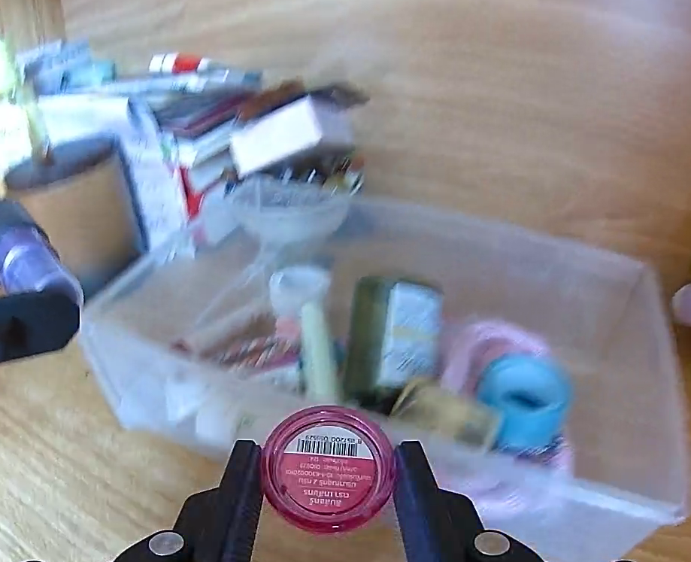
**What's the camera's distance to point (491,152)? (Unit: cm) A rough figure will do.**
34cm

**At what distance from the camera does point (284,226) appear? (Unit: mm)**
319mm

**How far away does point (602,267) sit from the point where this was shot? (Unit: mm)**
235mm

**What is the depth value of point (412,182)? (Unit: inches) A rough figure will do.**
15in

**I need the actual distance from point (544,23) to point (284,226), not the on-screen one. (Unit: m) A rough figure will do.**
0.24m

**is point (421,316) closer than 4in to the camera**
No

